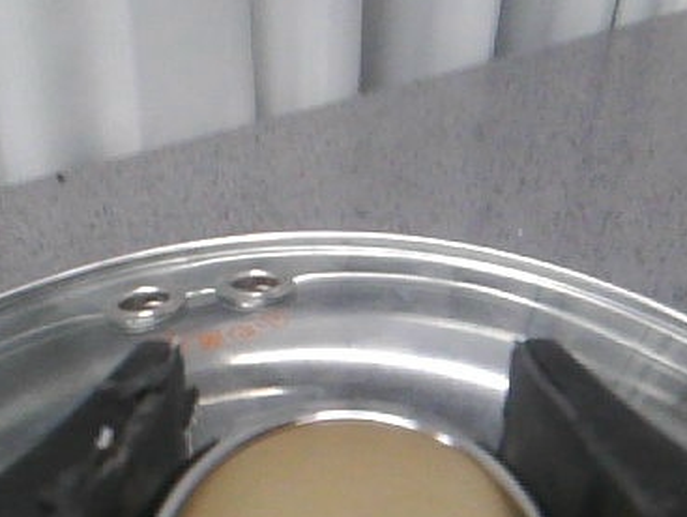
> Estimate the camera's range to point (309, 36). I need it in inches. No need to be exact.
approximately 22 inches
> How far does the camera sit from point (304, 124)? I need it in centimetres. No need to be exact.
approximately 55 centimetres
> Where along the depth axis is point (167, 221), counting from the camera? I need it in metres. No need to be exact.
approximately 0.47 metres
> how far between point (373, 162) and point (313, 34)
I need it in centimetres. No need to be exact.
approximately 9 centimetres
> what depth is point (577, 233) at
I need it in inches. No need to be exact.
approximately 19 inches
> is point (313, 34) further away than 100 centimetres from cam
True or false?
false
